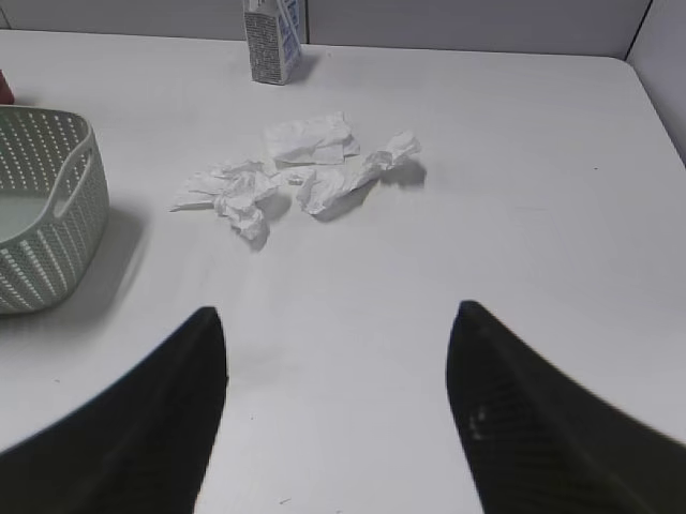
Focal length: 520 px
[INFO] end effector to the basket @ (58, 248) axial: 240 mm
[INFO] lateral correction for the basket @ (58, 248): Left
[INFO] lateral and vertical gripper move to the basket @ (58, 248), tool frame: 193 mm to the left, 87 mm down
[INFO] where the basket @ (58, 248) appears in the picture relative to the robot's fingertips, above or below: Above
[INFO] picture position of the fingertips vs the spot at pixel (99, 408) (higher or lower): Higher
